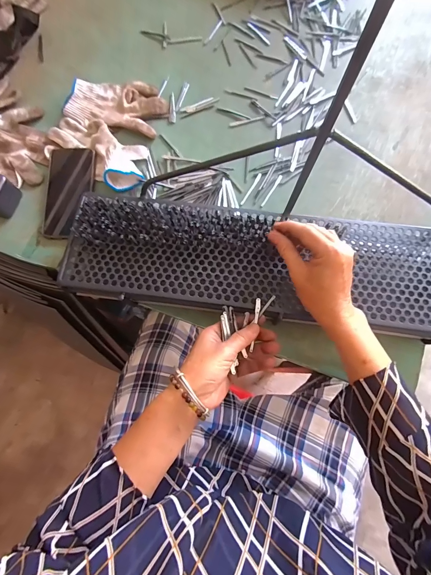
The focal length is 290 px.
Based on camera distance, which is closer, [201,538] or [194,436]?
[201,538]

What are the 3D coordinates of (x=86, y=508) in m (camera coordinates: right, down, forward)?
(-0.127, 0.218, 0.287)

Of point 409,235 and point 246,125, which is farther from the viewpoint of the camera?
point 246,125

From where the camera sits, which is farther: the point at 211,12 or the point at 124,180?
the point at 211,12

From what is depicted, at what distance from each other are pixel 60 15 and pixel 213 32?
31.8 centimetres

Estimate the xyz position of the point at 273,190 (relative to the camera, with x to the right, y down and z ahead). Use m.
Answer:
(0.099, -0.167, 0.500)

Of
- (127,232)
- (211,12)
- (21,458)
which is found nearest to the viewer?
(127,232)

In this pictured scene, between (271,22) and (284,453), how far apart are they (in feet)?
2.638

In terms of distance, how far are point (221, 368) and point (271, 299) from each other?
11.3 cm

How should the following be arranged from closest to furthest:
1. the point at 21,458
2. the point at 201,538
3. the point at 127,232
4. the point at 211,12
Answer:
1. the point at 201,538
2. the point at 127,232
3. the point at 211,12
4. the point at 21,458

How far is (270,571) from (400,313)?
308 mm

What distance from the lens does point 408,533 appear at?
27.8 centimetres

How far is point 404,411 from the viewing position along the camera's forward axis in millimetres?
289

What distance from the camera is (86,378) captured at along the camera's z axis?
104.7 cm

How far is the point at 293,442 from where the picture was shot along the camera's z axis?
1.450 feet

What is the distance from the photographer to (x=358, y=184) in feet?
1.635

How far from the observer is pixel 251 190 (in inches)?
19.78

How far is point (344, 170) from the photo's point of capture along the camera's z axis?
0.507m

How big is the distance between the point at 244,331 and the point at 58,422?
95.9 cm

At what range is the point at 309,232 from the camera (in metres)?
0.316

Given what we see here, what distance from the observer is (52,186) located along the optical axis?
492mm

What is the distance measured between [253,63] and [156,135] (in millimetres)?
252

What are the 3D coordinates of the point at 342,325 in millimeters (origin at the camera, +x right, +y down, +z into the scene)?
(136, 41, 314)
